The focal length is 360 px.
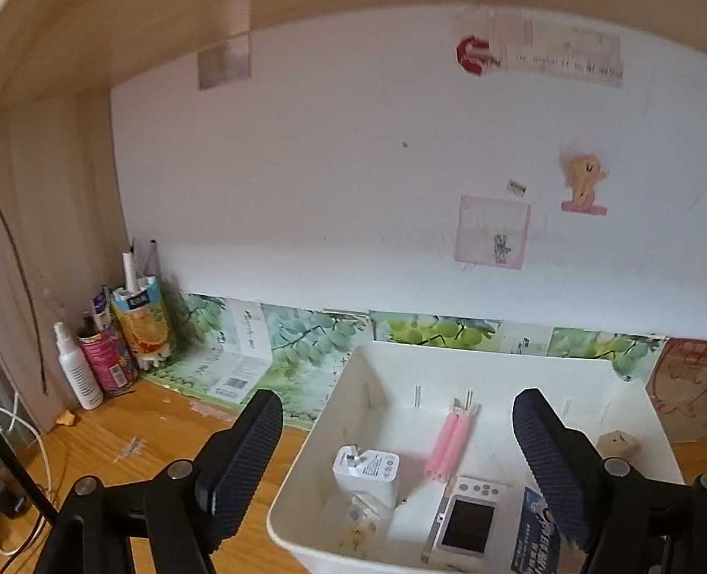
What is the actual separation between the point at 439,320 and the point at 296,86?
306mm

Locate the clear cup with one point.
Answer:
(361, 523)

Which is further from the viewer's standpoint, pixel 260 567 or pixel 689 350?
pixel 689 350

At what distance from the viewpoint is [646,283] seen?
0.301m

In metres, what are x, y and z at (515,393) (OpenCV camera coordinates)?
(0.178, 0.119, 0.360)

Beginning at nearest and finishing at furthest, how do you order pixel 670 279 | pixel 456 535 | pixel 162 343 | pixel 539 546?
pixel 539 546 → pixel 456 535 → pixel 670 279 → pixel 162 343

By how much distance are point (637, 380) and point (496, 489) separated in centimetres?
18.8

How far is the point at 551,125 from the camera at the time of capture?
281mm

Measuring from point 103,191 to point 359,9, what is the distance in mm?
451

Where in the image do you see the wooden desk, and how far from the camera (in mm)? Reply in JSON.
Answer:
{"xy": [157, 435], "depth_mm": 381}

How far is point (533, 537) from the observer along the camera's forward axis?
19.4cm

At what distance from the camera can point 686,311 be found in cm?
29.0

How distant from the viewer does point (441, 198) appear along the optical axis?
350mm

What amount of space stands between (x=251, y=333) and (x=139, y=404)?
0.202 meters

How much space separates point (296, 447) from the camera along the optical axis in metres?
0.365

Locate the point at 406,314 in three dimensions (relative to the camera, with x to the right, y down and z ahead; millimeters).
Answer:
(61, 31, 413)

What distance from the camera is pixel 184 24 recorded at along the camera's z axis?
336 mm

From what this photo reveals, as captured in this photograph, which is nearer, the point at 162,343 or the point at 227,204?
the point at 227,204

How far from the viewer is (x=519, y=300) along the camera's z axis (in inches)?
14.29
